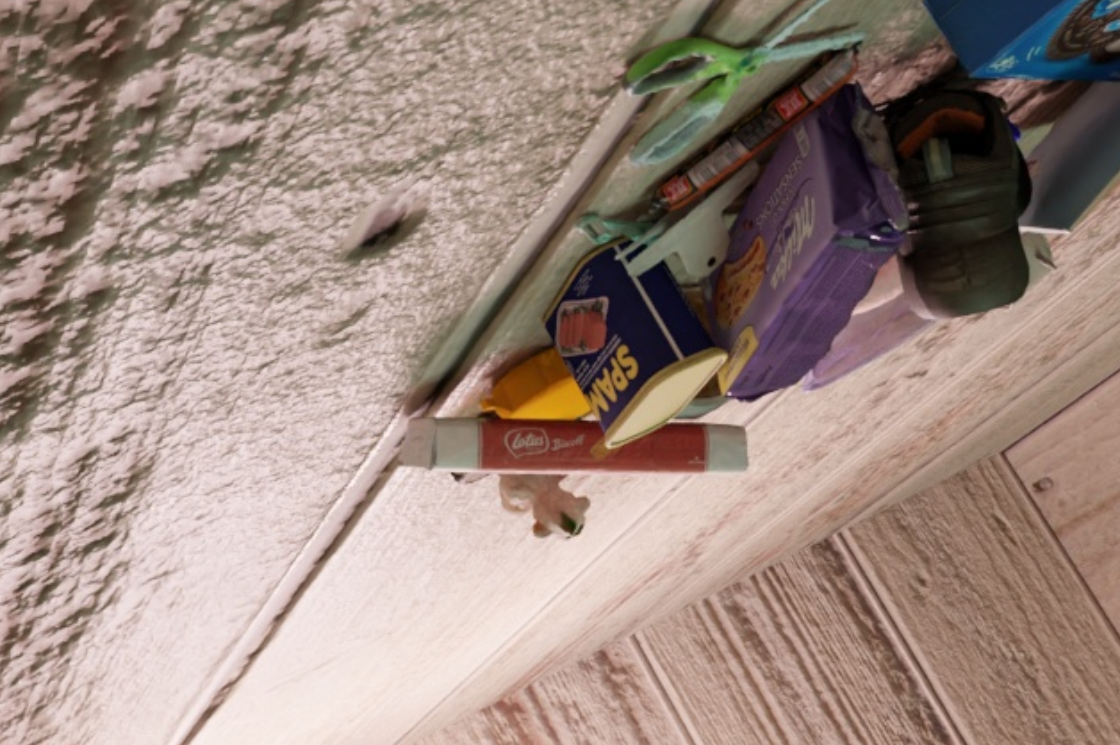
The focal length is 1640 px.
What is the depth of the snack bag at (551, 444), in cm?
109.9
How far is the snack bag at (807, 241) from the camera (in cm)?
95.4
